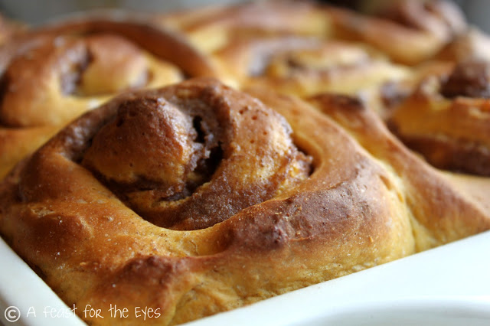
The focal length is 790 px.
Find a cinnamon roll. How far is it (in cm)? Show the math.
Position in the image: (308, 66)
Edge pixels: (215, 57), (409, 73)
Span in the image = √((409 - 215)² + (73 - 57)²) = 195 px
Actual span ≈ 8.5 cm
Distance = focal length × actual span / span in the image = 790 × 8.5 / 195 = 34.4 cm
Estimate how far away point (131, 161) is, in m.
0.238
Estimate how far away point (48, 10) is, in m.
0.444
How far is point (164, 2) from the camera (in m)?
0.415
